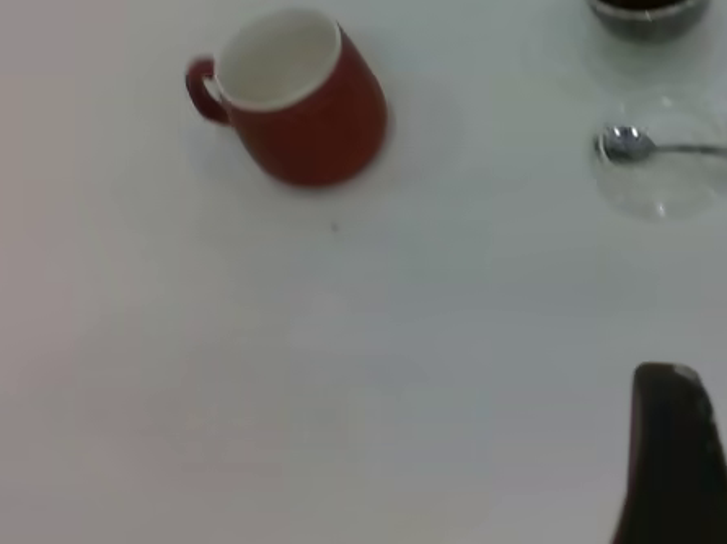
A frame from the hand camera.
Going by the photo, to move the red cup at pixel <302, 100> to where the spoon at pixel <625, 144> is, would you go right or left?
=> right
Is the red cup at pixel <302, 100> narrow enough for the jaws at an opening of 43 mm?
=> no
